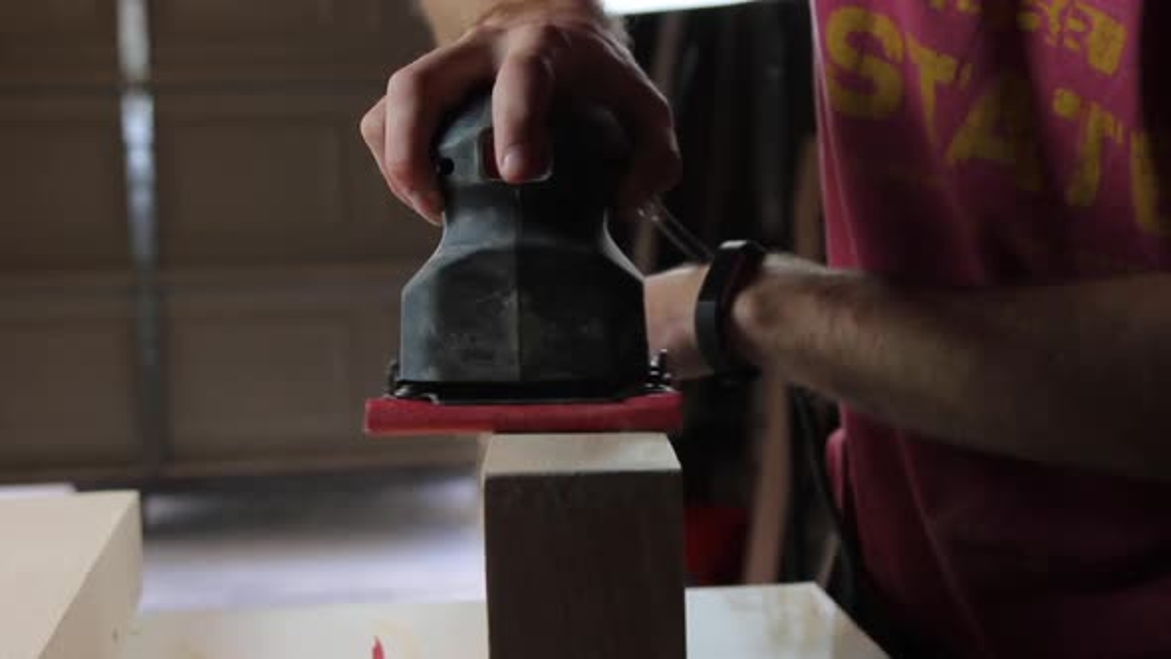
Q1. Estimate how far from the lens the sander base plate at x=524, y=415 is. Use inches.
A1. Its depth is about 23.3 inches.

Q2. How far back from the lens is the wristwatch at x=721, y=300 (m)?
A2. Its depth is about 0.835 metres.

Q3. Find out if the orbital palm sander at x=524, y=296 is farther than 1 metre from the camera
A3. No.

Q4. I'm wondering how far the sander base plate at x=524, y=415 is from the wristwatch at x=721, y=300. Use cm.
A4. Roughly 25.8 centimetres in a straight line.

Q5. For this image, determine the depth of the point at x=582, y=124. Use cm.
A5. I'd estimate 66.5 centimetres.

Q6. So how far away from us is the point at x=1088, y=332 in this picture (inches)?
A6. About 28.8 inches.

